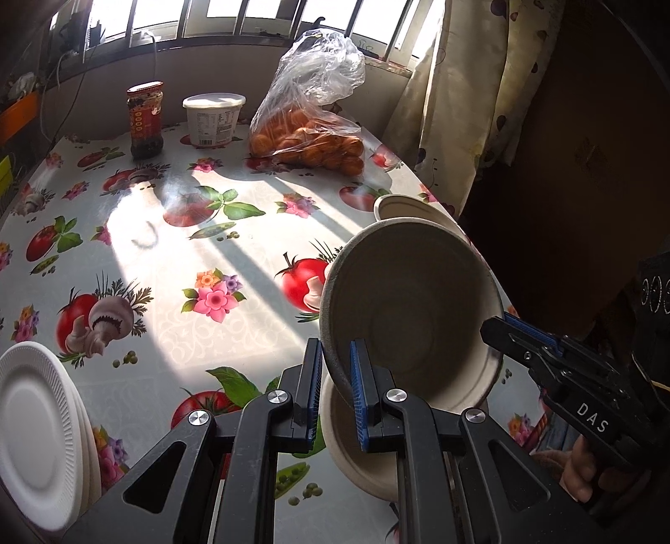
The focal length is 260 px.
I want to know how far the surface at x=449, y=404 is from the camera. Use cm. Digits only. 14.3
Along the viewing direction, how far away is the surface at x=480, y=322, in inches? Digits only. 6.3
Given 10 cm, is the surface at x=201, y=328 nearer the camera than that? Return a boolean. False
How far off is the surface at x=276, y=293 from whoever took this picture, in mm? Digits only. 235
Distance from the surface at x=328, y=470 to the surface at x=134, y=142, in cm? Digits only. 52.7
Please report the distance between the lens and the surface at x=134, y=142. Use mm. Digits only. 295
